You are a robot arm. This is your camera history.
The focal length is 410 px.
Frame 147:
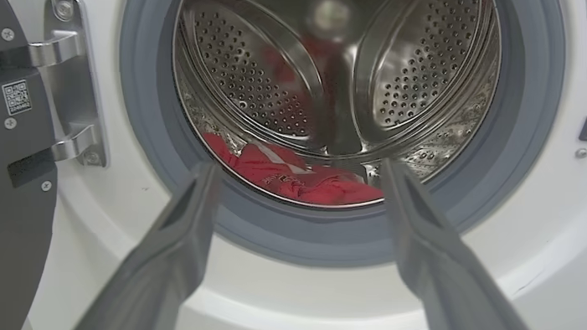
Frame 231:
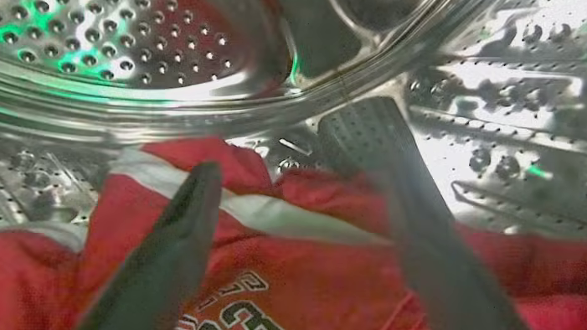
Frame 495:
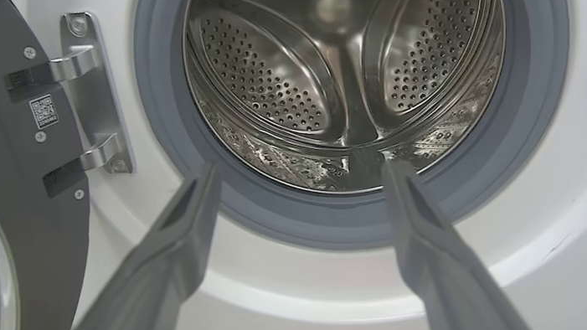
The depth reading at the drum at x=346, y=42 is sixty-nine centimetres.
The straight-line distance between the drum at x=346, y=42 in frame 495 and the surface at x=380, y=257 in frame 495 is forty-one centimetres.
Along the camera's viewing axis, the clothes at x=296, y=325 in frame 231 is sixteen centimetres out.
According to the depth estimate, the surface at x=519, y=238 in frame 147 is thirty-seven centimetres from the camera.
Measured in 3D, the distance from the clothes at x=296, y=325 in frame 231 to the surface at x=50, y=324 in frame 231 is eleven centimetres.
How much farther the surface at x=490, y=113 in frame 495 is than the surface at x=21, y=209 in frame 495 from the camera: nine centimetres.
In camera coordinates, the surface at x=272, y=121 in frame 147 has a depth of seventy-seven centimetres.
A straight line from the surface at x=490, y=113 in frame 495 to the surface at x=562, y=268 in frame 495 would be sixteen centimetres long.
